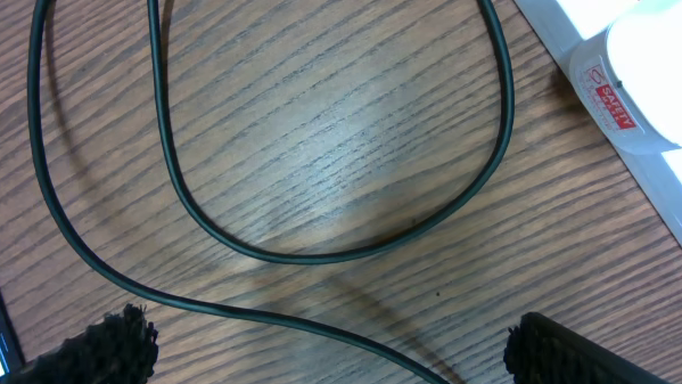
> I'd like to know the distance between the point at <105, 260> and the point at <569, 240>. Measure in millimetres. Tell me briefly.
Around 224 mm.
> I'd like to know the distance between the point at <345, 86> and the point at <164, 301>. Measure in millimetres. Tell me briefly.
Around 123 mm.
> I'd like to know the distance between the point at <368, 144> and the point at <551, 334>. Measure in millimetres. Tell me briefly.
Around 113 mm.
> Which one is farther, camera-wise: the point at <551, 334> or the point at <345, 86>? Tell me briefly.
The point at <345, 86> is the farther one.
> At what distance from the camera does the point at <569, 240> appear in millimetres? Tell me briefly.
About 168 mm.
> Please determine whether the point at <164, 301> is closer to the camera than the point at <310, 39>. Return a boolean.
true
